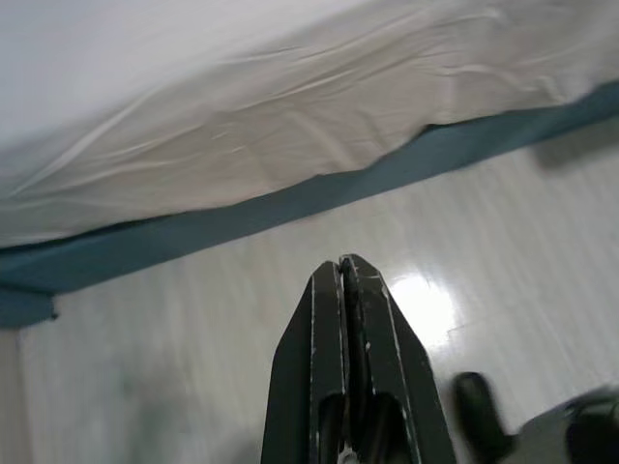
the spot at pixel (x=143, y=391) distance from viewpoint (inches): 28
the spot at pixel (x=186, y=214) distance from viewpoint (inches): 22
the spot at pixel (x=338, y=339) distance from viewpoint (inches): 3
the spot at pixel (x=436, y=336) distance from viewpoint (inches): 27
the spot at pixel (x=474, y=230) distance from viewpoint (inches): 29
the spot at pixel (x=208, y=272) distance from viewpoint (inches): 29
